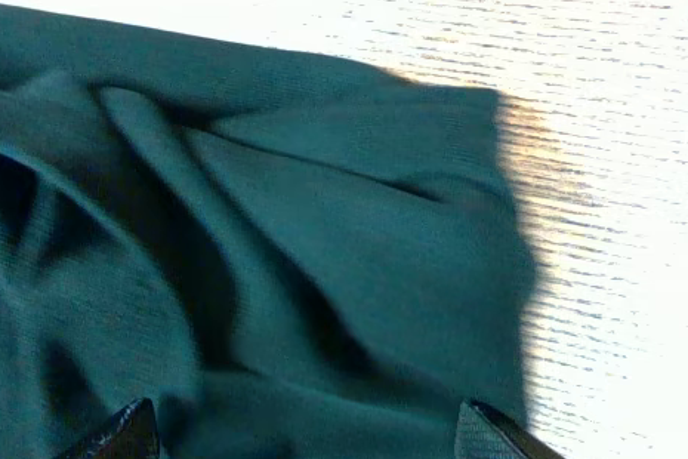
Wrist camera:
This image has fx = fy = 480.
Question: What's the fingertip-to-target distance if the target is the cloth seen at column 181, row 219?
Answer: The cloth sits 3 inches from the gripper's fingertips.

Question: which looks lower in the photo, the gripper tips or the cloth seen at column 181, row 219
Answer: In the photo, the gripper tips appear lower than the cloth seen at column 181, row 219.

